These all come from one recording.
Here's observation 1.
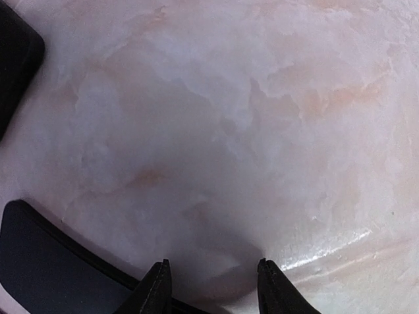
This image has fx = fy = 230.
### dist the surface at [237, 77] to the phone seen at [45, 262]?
approx. 13.3 centimetres

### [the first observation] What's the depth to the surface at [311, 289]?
approx. 9.6 centimetres

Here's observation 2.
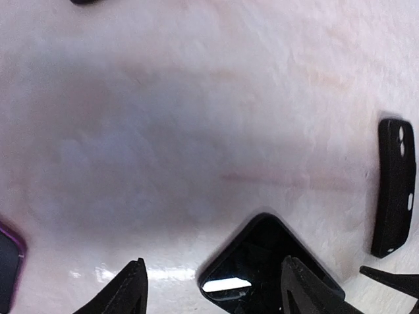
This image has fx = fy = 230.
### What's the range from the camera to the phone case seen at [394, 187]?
approx. 19.4 centimetres

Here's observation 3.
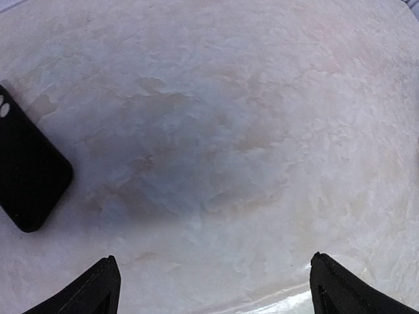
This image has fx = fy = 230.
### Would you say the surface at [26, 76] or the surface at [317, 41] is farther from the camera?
the surface at [317, 41]

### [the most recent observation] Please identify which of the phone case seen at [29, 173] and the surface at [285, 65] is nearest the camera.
the phone case seen at [29, 173]

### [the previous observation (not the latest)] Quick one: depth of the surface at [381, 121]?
approx. 18.9 centimetres

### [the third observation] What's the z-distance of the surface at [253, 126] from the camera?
approx. 20.4 centimetres

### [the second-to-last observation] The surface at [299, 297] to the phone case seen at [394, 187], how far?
approx. 20.7 centimetres

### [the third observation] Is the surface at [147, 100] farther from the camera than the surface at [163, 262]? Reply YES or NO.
YES

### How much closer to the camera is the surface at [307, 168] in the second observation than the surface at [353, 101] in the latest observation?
7.1 centimetres

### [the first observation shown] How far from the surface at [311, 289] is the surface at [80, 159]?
approx. 12.9 centimetres

